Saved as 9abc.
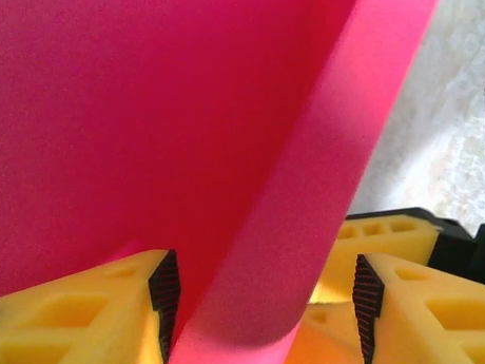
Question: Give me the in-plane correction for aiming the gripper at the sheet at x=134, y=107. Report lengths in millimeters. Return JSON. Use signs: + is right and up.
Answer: {"right_mm": -31, "up_mm": 32}

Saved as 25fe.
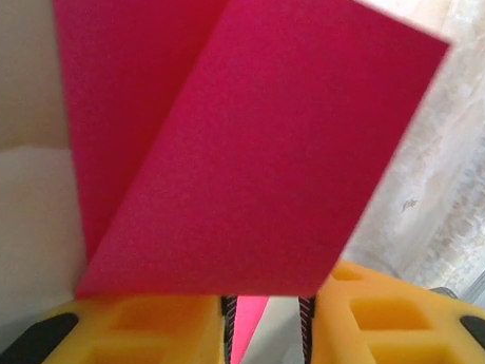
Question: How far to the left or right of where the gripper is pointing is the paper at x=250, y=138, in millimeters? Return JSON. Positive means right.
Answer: {"right_mm": -3}

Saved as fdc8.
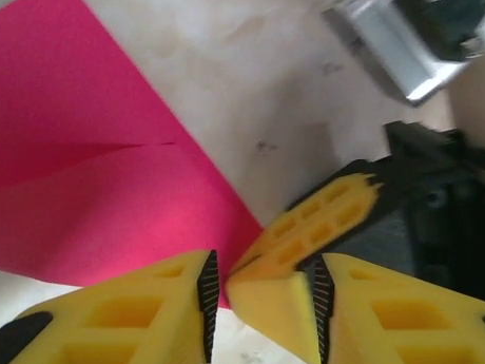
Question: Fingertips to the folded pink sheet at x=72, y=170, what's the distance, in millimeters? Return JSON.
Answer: {"estimate_mm": 62}

